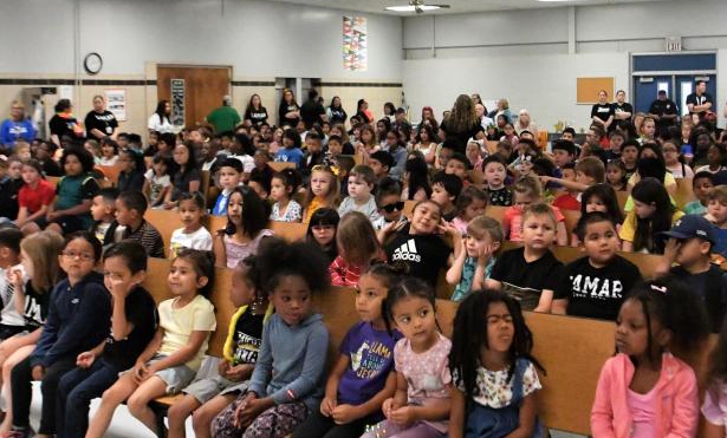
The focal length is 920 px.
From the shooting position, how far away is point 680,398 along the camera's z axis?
259cm

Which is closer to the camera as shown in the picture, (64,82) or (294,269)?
(294,269)

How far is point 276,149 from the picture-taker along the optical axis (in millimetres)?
11006

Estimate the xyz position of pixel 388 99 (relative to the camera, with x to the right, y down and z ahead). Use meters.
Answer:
(0.56, -2.68, 20.73)

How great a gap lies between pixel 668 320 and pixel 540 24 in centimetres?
1732

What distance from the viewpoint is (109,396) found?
3.73m

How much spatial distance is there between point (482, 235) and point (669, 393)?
162cm

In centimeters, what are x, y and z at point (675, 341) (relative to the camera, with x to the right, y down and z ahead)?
(92, 36, 269)

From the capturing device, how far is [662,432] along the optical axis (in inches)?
103

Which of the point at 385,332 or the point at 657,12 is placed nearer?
the point at 385,332

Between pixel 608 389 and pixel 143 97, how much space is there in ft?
44.7

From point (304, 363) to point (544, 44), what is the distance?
16862 mm

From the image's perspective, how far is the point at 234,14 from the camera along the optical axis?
16843mm

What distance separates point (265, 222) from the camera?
206 inches

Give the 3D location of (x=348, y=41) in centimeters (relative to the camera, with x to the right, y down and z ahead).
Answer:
(-32, -371, 1937)

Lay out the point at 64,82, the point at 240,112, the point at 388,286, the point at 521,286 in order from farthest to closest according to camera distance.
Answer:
1. the point at 240,112
2. the point at 64,82
3. the point at 521,286
4. the point at 388,286

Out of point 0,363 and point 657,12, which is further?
point 657,12

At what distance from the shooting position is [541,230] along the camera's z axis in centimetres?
382

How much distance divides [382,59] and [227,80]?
15.7ft

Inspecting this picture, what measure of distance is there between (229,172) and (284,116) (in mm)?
10562

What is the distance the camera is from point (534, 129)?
16169 mm

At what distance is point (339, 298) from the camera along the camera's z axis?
3.58 meters

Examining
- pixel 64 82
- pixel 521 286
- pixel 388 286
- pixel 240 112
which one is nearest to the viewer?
pixel 388 286
